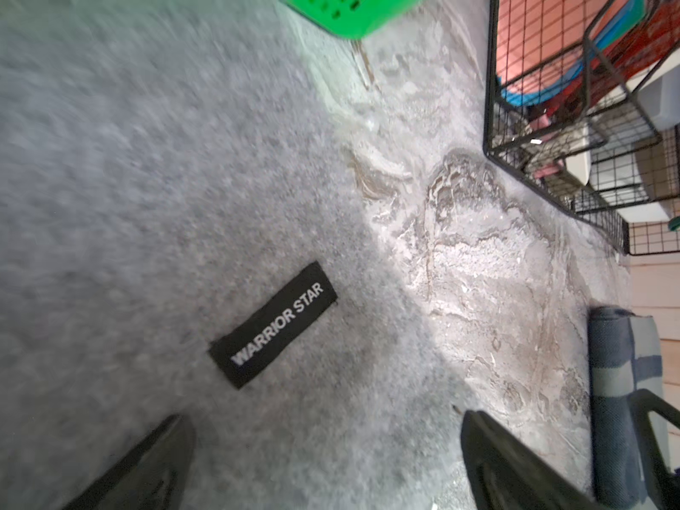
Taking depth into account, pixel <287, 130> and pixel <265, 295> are 8.3 cm apart.
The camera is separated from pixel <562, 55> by 22.5 cm.
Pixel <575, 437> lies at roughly 32.5 cm from the camera.
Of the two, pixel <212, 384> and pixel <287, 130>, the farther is pixel <287, 130>.
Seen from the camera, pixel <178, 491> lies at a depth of 8.1 cm.
